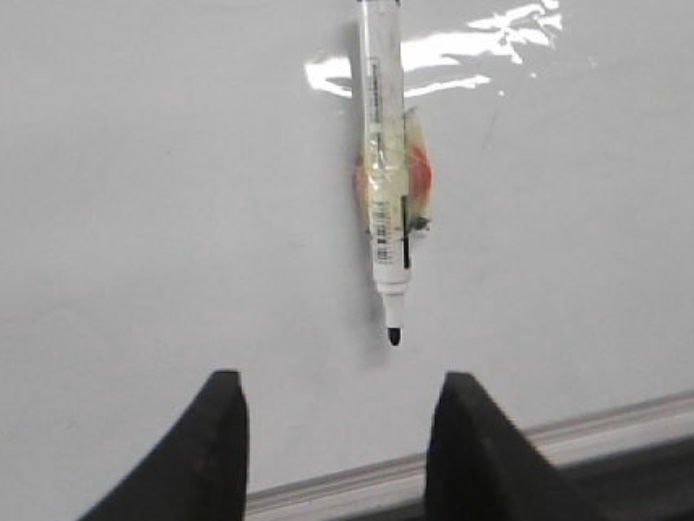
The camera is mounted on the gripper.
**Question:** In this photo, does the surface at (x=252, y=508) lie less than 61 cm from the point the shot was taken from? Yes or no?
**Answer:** yes

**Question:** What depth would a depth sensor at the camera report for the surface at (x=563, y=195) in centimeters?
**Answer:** roughly 32.6 cm

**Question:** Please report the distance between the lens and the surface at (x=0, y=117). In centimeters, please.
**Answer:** roughly 29.9 cm

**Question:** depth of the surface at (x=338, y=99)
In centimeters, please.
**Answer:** roughly 30.9 cm

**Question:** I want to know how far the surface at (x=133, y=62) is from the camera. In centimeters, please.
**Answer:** roughly 29.9 cm

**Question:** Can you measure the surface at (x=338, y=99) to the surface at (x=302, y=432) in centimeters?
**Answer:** roughly 13.6 cm

